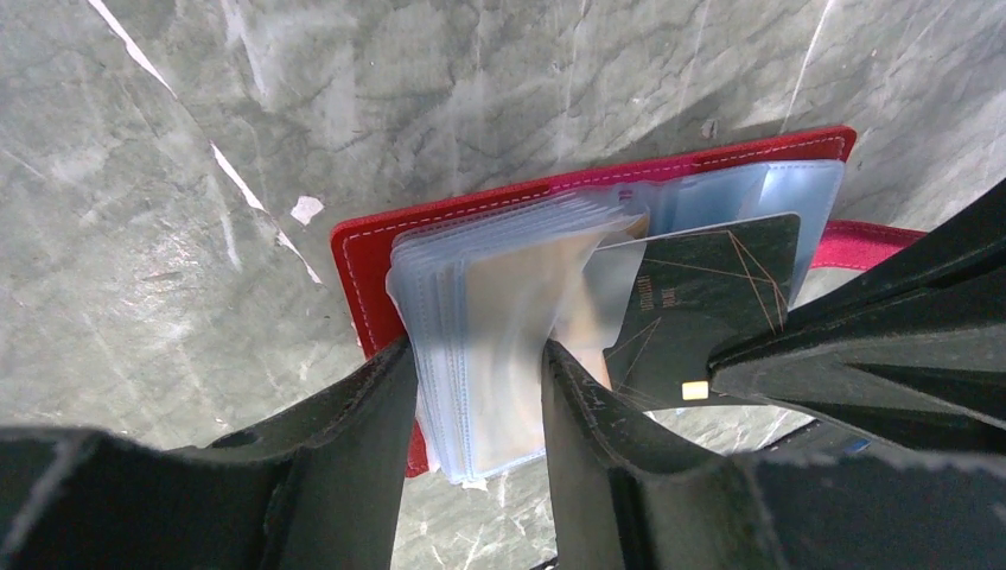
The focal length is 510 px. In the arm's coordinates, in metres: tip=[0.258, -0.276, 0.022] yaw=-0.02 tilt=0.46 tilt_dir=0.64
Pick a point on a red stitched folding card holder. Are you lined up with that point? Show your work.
Red stitched folding card holder: at (361, 236)
Spot straight below the gripper: (480, 348)
Error right in the image ~ -0.028 m
Error up in the image ~ 0.037 m
Image right, in the arm's axes = (cos(yaw), sin(yaw)) = (cos(-0.02), sin(-0.02)) = (1.000, -0.020)
Image up, in the arm's axes = (-sin(yaw), cos(yaw)) = (0.020, 1.000)
Move = error right * image right + error up * image up = -0.028 * (1.000, -0.020) + 0.037 * (0.020, 1.000) = (-0.027, 0.038) m
Goal = tip + move = (0.258, -0.276) + (-0.027, 0.038) = (0.231, -0.238) m
Length of the move = sqrt((-0.027)**2 + 0.038**2) = 0.047 m
Lined up (within 0.02 m)? 0.047 >= 0.02, so no
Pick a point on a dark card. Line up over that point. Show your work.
Dark card: at (711, 293)
Spot straight below the gripper: (480, 348)
Error right in the image ~ 0.062 m
Error up in the image ~ 0.017 m
Image right, in the arm's axes = (cos(yaw), sin(yaw)) = (cos(-0.02), sin(-0.02)) = (1.000, -0.020)
Image up, in the arm's axes = (-sin(yaw), cos(yaw)) = (0.020, 1.000)
Move = error right * image right + error up * image up = 0.062 * (1.000, -0.020) + 0.017 * (0.020, 1.000) = (0.062, 0.016) m
Goal = tip + move = (0.258, -0.276) + (0.062, 0.016) = (0.320, -0.260) m
Length of the move = sqrt(0.062**2 + 0.016**2) = 0.064 m
Already lined up (within 0.02 m)? 0.064 >= 0.02, so no
